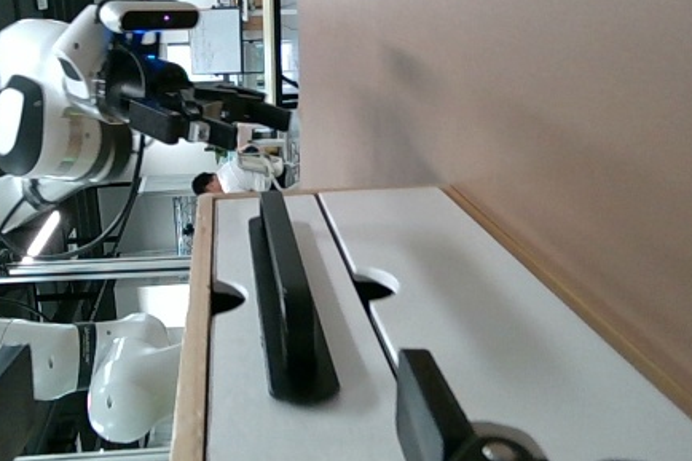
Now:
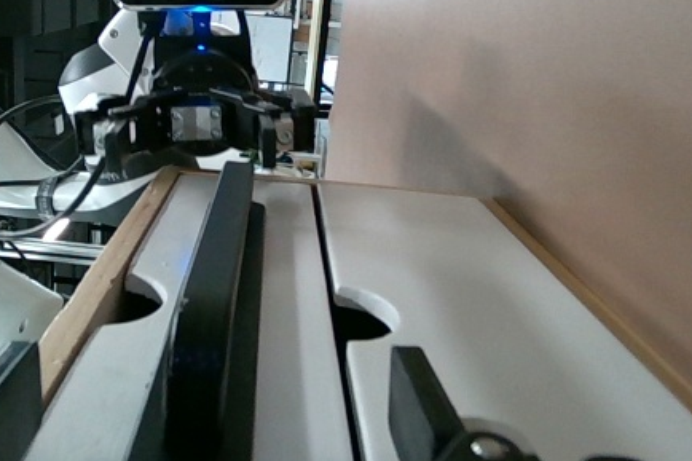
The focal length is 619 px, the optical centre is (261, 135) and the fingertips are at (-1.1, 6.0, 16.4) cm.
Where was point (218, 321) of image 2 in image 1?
[307, 299]
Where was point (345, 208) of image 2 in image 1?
[343, 209]
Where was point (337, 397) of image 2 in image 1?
[371, 334]
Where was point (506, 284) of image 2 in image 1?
[464, 251]
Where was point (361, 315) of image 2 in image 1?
[373, 284]
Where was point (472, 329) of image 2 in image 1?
[445, 284]
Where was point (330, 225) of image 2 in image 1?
[337, 224]
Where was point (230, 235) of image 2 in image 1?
[289, 244]
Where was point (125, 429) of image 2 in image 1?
[259, 368]
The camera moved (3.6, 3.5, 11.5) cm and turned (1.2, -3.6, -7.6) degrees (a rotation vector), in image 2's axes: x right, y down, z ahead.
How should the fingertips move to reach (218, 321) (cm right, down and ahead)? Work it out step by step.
Same point in image 1: (307, 299)
Lens distortion: small
With the camera's turn undone = (307, 299) rotated by (-1.2, 3.6, 7.6) degrees = (323, 321)
Parallax in x = 323 - 218 = 105 px
Pixels from centre = 323 - 261 = 62 px
Depth = (focal length * move right - pixels from centre * move ahead) / parallax = (619 * 3.6 - 62 * 11.5) / 105 = (2228.4 - 713) / 105 = 1515.4 / 105 = 14.4 cm
Right of the camera = (x - centre x) * depth / focal length = (218 - 261) * 14.4 / 619 = -1.0 cm
Down from the camera = (y - centre y) * depth / focal length = (321 - 135) * 14.4 / 619 = 4.3 cm
Offset = (right, down, depth) - fingertips = (-1.0, 4.3, 14.4) - (-1.1, 6.0, 16.4) = (0.1, -1.7, -2.0) cm
Would closing now pinch that exact spot? maybe
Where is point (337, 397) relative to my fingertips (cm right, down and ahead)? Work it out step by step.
Same point in image 1: (371, 334)
Lens distortion: small
With the camera's turn undone = (371, 334) rotated by (-1.2, 3.6, 7.6) degrees = (384, 367)
Parallax in x = 384 - 337 = 47 px
Pixels from centre = 384 - 261 = 123 px
Depth = (focal length * move right - pixels from centre * move ahead) / parallax = (619 * 3.6 - 123 * 11.5) / 47 = (2228.4 - 1414.5) / 47 = 813.9 / 47 = 17.3 cm
Right of the camera = (x - centre x) * depth / focal length = (337 - 261) * 17.3 / 619 = 2.1 cm
Down from the camera = (y - centre y) * depth / focal length = (397 - 135) * 17.3 / 619 = 7.3 cm
Offset = (right, down, depth) - fingertips = (2.1, 7.3, 17.3) - (-1.1, 6.0, 16.4) = (3.2, 1.3, 0.9) cm
Would closing now pinch that exact spot? maybe
